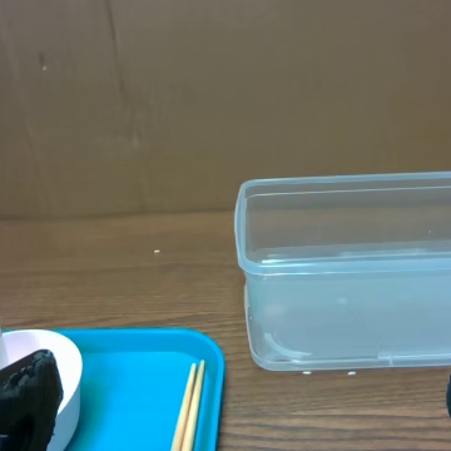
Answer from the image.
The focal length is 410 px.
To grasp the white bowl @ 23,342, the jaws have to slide left.
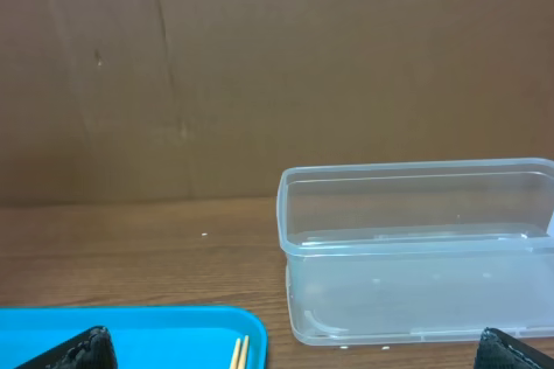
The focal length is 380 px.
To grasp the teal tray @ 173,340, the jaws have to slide left.
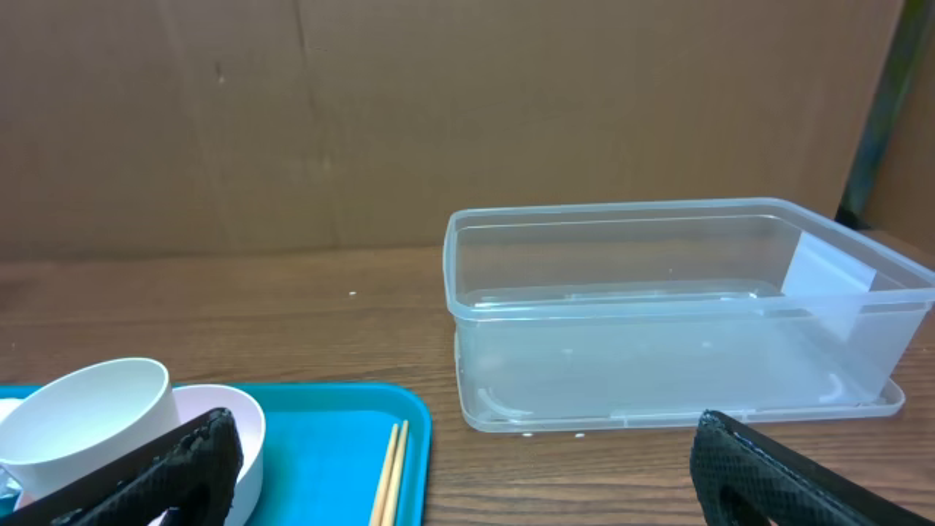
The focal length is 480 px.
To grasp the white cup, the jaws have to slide left.
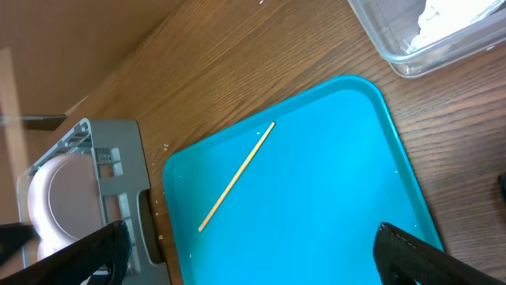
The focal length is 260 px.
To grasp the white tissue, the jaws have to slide right.
